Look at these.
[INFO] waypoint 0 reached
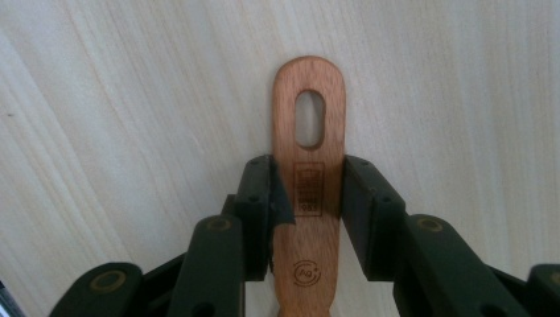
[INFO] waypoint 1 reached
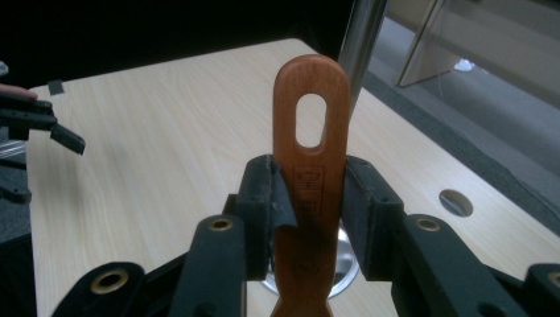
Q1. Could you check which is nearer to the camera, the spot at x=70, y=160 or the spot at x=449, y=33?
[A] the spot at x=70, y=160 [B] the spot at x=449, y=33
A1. A

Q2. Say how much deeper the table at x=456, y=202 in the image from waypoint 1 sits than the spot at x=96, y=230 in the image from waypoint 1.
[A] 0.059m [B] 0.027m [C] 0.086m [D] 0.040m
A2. C

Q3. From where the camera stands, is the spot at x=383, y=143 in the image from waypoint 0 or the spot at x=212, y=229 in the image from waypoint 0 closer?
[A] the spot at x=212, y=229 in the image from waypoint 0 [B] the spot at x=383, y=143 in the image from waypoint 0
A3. A

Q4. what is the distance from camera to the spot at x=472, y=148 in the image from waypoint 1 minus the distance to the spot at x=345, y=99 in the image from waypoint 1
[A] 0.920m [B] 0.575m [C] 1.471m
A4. C

